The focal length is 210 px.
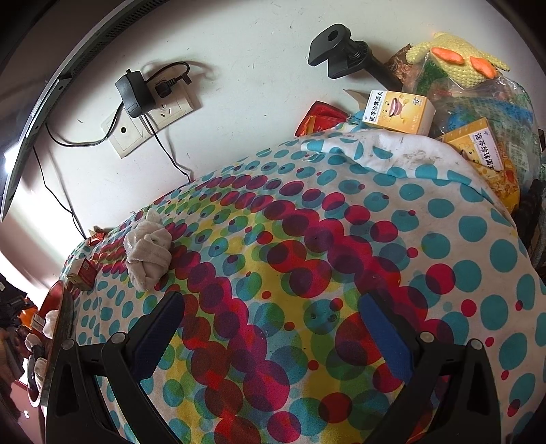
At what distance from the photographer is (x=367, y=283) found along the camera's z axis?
12.8 centimetres

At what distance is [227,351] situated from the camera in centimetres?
13.1

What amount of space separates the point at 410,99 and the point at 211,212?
28.5 centimetres

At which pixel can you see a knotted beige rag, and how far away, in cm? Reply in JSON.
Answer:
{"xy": [148, 254], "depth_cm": 19.9}

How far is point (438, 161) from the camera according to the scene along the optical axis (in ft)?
0.469

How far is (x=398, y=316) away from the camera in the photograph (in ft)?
0.254

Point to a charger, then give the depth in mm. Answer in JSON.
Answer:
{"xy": [133, 94], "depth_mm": 199}

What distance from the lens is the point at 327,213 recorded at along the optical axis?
18.6 centimetres

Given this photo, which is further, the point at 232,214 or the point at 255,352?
the point at 232,214

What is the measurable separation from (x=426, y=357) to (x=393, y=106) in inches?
9.90

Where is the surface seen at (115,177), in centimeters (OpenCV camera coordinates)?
(-32.0, -11.1, 33.3)

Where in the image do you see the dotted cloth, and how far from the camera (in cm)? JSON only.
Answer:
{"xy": [307, 239], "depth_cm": 17.5}

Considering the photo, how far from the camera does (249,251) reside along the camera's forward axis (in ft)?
0.616

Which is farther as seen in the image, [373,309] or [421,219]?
[421,219]

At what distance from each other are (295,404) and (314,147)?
9.78 inches

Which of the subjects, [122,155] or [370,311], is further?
[122,155]

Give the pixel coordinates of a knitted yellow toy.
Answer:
(461, 61)

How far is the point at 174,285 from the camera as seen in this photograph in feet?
0.654

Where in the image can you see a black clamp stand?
[338, 48]

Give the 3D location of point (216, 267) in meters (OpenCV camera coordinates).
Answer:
(-0.052, 0.034, 0.192)

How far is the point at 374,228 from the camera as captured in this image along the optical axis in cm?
15.6

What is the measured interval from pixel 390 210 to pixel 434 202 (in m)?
0.043

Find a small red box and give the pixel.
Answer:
(82, 273)
